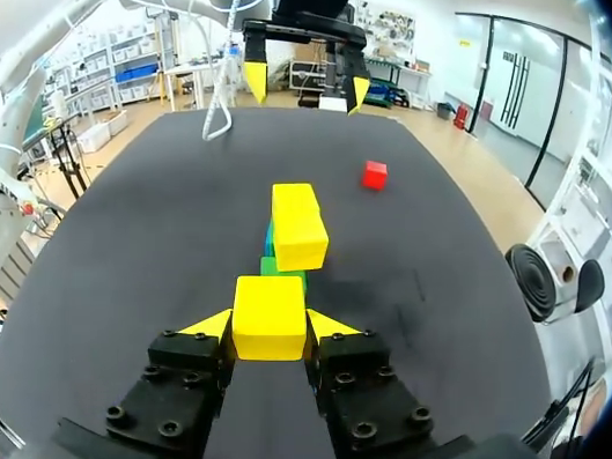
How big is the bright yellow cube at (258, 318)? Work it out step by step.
Physical size ≈ 2.9 cm
Opposite edges: (231, 318), (306, 318)
Size in pixels = 306 − 231 = 75 px
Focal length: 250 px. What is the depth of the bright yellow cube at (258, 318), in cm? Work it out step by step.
Depth = focal length × physical size / size in pixels = 250 × 2.9 / 75 = 9.7 cm
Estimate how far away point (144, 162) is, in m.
0.393
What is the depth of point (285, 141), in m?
0.443
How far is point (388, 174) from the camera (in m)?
0.373
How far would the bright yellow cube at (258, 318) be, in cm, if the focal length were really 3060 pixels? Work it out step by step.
Depth = focal length × physical size / size in pixels = 3060 × 2.9 / 75 = 118.3 cm
